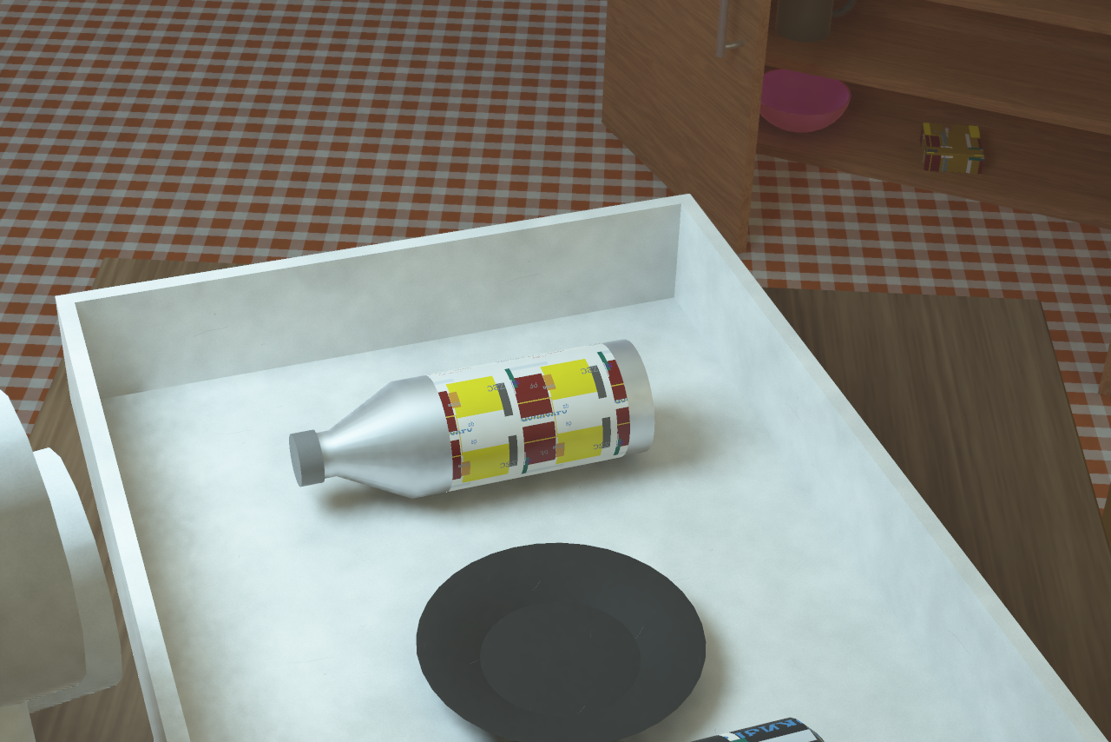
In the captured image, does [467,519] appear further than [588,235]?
No

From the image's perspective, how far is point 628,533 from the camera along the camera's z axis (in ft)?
3.583

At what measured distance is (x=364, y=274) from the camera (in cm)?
119.1

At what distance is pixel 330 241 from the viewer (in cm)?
245.3

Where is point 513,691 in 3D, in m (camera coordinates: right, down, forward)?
(-0.021, 0.162, 0.987)

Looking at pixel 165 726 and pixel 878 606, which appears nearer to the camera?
pixel 165 726

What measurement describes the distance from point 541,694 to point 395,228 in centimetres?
154.9

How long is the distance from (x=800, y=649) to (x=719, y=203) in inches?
58.23

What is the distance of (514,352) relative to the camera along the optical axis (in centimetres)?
122.9

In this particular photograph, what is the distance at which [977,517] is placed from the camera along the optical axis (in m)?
1.116

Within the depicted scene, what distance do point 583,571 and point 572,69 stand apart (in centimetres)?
187.4

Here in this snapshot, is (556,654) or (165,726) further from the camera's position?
(556,654)

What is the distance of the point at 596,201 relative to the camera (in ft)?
8.362

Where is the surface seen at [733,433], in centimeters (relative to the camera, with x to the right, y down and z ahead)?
(10.7, 3.8, 116.8)

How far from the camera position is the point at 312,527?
1.089 metres

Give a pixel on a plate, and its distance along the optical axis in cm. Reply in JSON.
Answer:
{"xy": [561, 644], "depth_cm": 101.5}

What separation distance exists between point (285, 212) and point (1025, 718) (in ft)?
5.638

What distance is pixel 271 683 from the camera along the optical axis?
3.255ft
